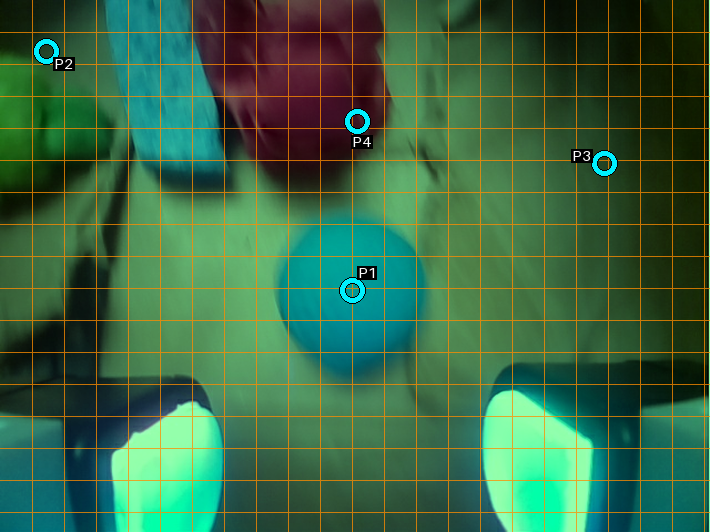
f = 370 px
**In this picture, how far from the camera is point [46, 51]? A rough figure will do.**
I'd say 5 inches.

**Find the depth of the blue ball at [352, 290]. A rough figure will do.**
The blue ball at [352, 290] sits about 3 inches away.

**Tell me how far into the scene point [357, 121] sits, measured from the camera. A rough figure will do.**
3 inches.

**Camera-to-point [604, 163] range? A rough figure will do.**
5 inches, roughly.

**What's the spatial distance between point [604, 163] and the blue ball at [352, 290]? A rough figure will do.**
Around 4 inches, point to point.

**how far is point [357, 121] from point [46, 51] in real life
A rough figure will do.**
That's roughly 5 inches.

